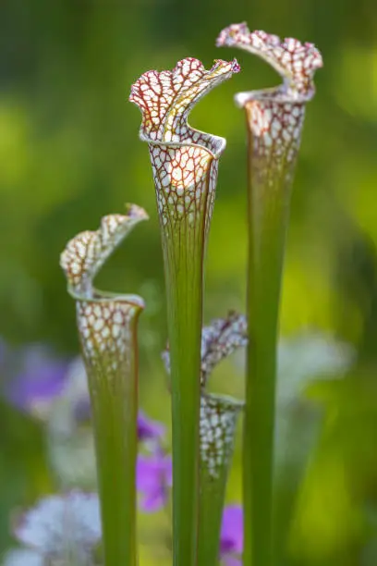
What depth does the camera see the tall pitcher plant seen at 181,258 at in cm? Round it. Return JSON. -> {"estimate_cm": 72}
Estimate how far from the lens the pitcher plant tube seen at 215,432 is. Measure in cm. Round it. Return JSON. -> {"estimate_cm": 82}
